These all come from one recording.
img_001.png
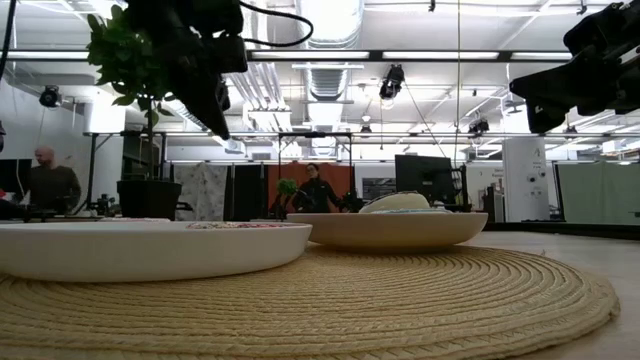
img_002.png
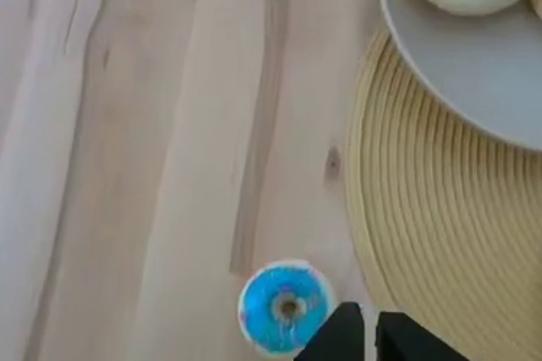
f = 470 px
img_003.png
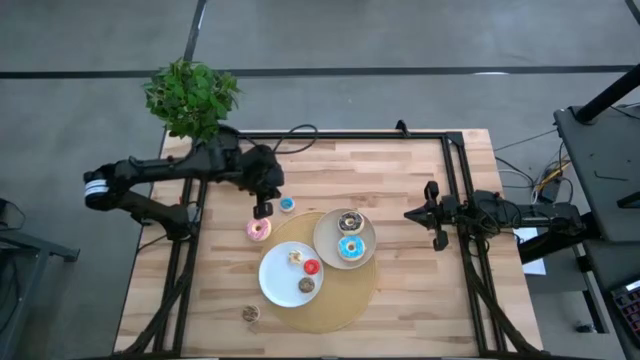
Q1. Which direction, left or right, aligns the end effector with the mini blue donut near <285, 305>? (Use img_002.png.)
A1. Left

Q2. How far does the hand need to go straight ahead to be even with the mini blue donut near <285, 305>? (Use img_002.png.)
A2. 11.0 cm

